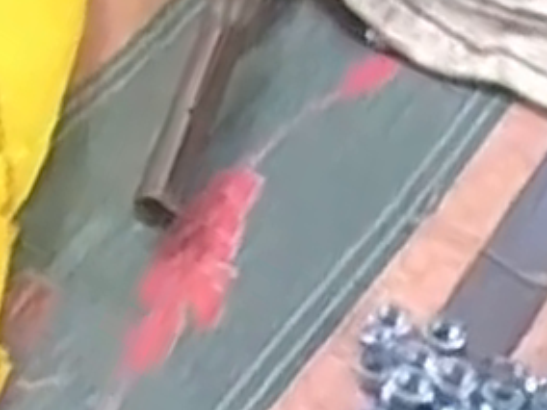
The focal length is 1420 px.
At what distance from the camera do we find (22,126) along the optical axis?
19.31 inches

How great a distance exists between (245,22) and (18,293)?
0.145 metres

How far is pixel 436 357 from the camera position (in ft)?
1.556

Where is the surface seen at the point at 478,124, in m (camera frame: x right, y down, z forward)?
(0.077, -0.031, 0.550)

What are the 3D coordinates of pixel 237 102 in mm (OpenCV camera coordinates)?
(-14, -38, 535)

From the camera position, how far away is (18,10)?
51.2cm

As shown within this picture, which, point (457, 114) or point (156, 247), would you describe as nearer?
point (156, 247)

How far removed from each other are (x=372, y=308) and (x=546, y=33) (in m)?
0.152

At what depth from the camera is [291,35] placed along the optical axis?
570mm

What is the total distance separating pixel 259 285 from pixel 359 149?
76 millimetres

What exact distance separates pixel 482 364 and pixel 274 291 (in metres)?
0.073

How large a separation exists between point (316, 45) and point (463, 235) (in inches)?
4.16

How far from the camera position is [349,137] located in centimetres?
54.3

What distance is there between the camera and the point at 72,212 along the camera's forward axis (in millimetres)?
500

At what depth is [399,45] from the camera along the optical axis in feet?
1.861

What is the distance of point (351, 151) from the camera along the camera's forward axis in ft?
1.767

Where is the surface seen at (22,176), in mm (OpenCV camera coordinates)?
(-86, -10, 481)

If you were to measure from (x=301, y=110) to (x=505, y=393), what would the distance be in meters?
0.142

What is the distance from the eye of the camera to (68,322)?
1.578 ft
